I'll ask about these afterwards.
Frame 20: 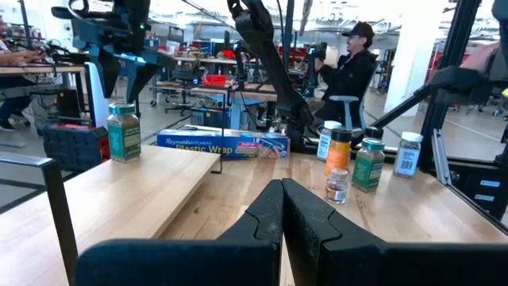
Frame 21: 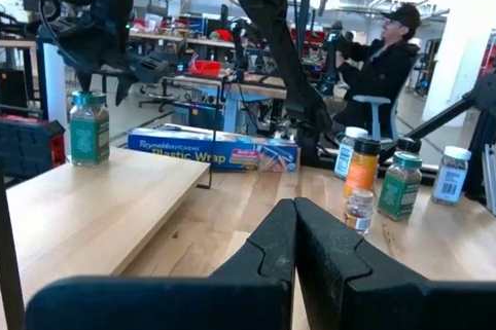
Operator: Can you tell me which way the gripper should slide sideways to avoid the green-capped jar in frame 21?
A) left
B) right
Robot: B)
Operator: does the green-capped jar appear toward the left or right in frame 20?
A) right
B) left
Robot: B)
